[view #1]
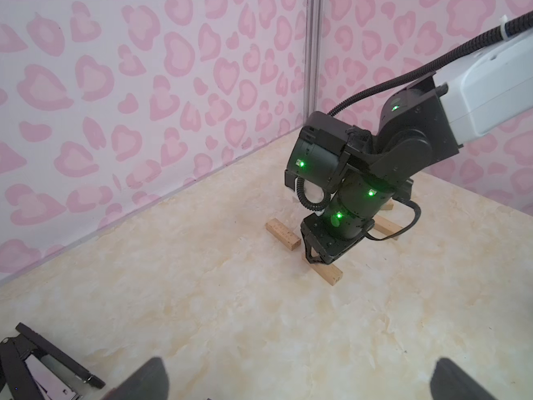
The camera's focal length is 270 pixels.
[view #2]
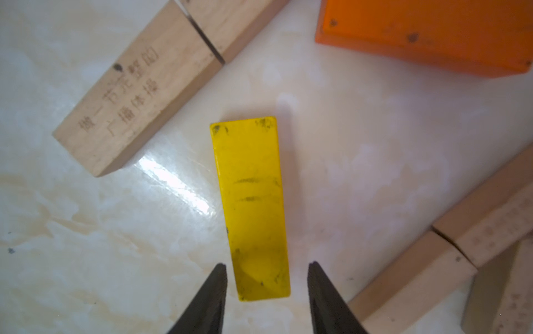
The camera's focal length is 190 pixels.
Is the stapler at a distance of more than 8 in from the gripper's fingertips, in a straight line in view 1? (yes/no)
yes

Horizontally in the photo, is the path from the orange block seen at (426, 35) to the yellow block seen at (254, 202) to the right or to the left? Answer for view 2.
left

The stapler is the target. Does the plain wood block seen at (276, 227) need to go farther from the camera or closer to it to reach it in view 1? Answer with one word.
closer

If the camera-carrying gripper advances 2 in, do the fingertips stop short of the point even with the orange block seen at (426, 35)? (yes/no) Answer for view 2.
no

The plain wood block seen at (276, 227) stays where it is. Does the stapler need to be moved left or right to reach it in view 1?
right

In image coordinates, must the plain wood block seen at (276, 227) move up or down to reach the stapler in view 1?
down

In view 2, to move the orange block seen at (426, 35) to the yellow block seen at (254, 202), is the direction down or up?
down

